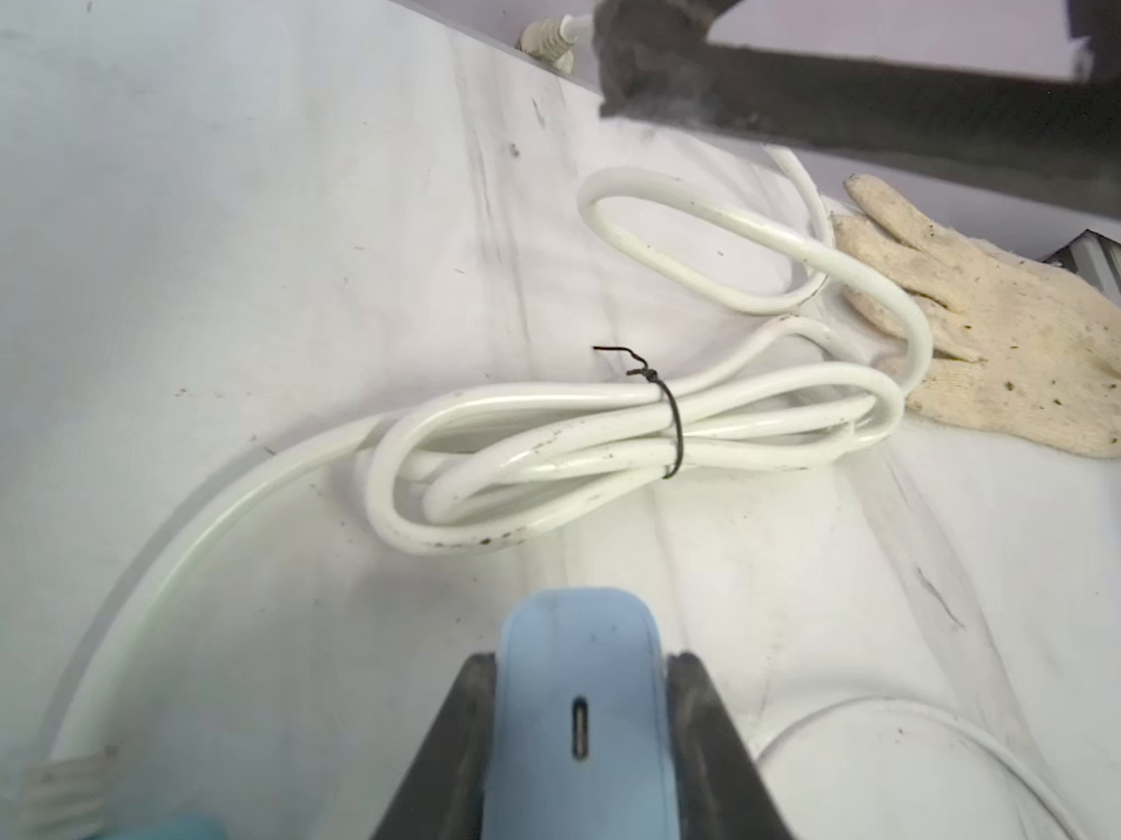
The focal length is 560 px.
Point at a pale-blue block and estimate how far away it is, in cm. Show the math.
Location: (576, 735)
Endpoints: (493, 734), (668, 734)
Span in pixels = 668 − 493 = 175 px
True span ≈ 2.5 cm
Depth = focal length × true span / span in pixels = 560 × 2.5 / 175 = 8.0 cm
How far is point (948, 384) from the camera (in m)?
0.24
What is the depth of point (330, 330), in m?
0.17
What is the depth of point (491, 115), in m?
0.25
